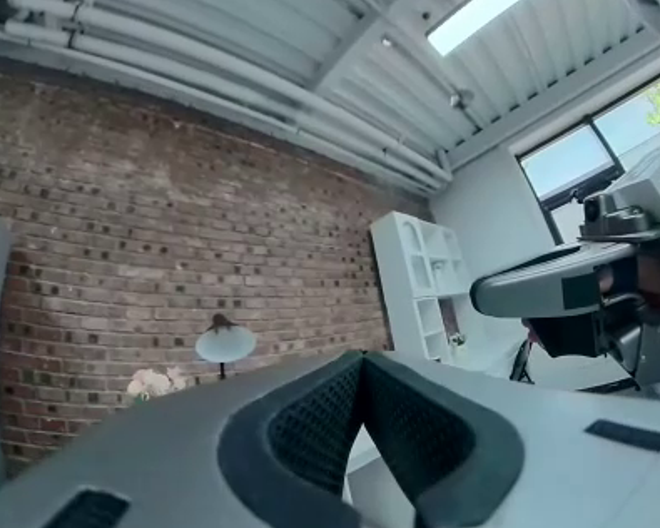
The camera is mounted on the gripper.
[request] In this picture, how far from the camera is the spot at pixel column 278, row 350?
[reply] 1.34 m.
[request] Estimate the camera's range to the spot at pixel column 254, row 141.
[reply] 1.68 m.
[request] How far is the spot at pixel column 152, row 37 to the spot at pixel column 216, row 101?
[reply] 0.54 m.
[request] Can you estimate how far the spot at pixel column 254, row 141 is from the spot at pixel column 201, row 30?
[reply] 0.88 m.
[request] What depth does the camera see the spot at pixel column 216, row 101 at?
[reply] 1.36 m.
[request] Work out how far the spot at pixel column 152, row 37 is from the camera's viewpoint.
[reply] 0.88 m.
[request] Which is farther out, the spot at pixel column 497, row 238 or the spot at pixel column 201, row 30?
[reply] The spot at pixel column 497, row 238.
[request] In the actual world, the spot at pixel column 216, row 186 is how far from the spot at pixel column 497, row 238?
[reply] 2.64 m.
